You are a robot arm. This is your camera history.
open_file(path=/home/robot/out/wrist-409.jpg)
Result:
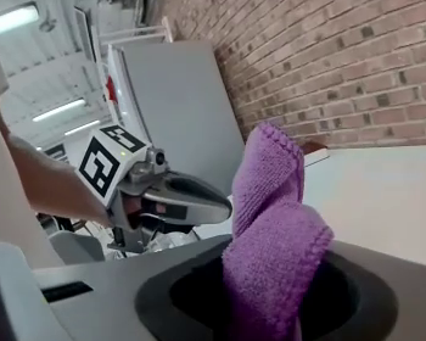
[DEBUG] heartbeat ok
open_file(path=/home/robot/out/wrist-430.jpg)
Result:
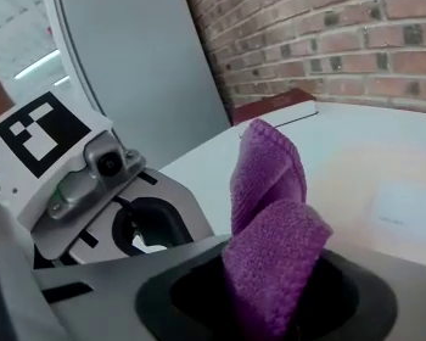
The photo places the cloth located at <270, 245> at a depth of seven centimetres.
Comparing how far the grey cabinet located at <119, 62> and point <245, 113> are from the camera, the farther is the grey cabinet located at <119, 62>.
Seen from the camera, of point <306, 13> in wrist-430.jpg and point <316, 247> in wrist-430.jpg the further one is point <306, 13> in wrist-430.jpg.
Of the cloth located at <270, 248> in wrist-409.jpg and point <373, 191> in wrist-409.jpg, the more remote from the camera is point <373, 191> in wrist-409.jpg.
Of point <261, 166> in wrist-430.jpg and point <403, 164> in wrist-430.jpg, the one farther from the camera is point <403, 164> in wrist-430.jpg.
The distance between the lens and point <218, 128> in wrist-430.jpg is ninety-six centimetres.
